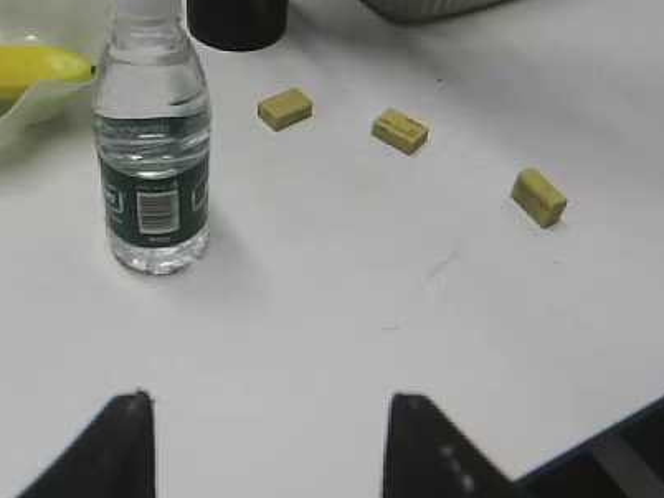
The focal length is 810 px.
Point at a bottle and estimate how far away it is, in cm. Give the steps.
Pixel: (152, 94)
Opposite edges: (94, 116), (210, 116)
Size in the image = 210 - 94 = 116 px
Real size ≈ 5.4 cm
Depth = focal length × real size / size in the image = 810 × 5.4 / 116 = 37.7 cm
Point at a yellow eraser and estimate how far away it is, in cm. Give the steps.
Pixel: (537, 197)
Opposite edges: (518, 176), (559, 217)
Size in the image = √((559 - 518)² + (217 - 176)²) = 58 px
Real size ≈ 3.4 cm
Depth = focal length × real size / size in the image = 810 × 3.4 / 58 = 47.5 cm
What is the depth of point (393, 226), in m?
0.48
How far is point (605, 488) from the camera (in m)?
1.10
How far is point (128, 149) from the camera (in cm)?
37.8
